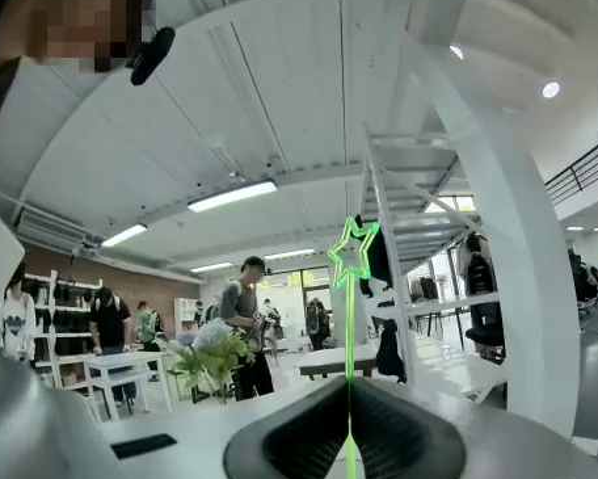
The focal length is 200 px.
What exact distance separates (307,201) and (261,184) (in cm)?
141.0

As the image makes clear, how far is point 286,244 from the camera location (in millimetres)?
5271

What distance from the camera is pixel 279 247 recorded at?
5379mm

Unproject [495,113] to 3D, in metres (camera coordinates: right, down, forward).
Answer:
(0.971, -0.750, 0.677)

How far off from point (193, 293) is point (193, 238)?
2311 millimetres

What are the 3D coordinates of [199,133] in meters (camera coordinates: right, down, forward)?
(-1.199, -1.264, 2.275)

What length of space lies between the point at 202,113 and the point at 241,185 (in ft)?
3.306

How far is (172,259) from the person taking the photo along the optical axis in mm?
5840

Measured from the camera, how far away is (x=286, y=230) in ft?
16.741

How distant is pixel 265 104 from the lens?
79.66 inches

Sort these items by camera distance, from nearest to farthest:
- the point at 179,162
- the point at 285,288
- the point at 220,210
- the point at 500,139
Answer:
the point at 500,139 < the point at 179,162 < the point at 220,210 < the point at 285,288

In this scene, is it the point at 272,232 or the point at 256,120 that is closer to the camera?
the point at 256,120

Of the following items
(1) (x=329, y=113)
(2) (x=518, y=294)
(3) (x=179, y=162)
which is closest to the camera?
(2) (x=518, y=294)

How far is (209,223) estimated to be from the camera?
4.399m

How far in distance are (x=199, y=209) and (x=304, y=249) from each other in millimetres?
2842

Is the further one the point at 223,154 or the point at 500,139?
the point at 223,154

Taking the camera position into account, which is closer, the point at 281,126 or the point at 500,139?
the point at 500,139

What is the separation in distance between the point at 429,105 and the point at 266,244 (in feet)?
14.705

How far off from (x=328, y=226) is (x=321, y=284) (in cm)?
150.5

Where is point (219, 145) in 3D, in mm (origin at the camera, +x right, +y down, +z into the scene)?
(-915, -1069, 2229)

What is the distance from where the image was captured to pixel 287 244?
17.346ft

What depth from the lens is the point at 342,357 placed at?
155.6 centimetres

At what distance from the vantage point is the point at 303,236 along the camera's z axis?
16.839 ft
